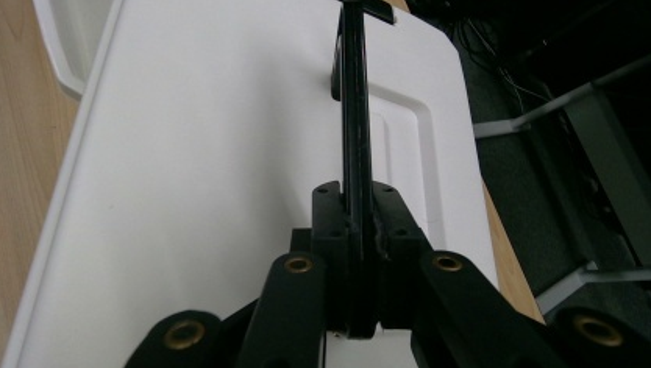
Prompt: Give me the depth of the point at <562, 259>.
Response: 1.59 m

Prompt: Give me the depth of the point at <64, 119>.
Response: 0.28 m

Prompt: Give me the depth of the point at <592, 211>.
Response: 1.82 m

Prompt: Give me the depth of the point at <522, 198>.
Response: 1.58 m

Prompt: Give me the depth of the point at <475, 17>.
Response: 1.77 m

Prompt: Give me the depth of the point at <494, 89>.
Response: 1.73 m

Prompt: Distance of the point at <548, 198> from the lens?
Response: 1.68 m

